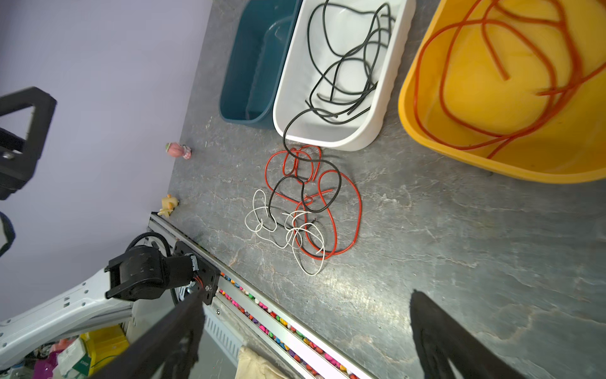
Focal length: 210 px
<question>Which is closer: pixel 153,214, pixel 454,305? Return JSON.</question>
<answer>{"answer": "pixel 454,305"}</answer>
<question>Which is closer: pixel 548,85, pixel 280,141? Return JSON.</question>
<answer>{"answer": "pixel 548,85"}</answer>
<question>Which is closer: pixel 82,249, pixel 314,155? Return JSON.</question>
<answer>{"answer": "pixel 314,155"}</answer>
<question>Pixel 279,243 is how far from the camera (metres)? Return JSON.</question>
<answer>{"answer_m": 0.367}</answer>
